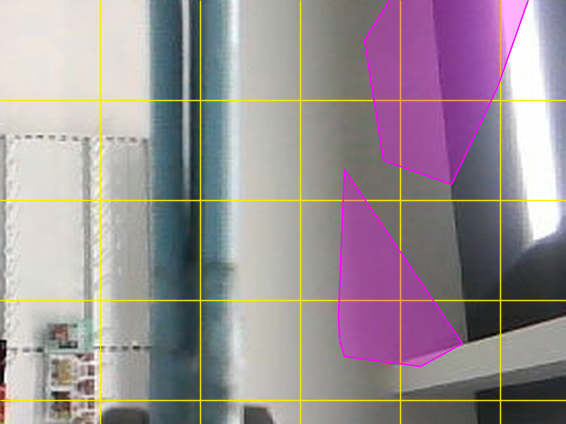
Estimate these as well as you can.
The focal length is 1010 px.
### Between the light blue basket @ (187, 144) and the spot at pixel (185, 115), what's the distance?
Roughly 0.003 m

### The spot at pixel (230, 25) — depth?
Roughly 0.105 m

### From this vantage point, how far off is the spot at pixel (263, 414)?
Roughly 0.117 m

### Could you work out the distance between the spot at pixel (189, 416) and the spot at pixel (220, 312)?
Roughly 0.011 m

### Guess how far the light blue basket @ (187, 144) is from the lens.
Roughly 0.103 m

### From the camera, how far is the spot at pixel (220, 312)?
Roughly 0.103 m

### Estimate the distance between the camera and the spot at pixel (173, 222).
Roughly 0.104 m

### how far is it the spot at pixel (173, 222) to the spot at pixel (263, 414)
Roughly 0.028 m

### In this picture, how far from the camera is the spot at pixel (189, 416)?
Roughly 0.100 m

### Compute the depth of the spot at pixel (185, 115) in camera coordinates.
Roughly 0.104 m

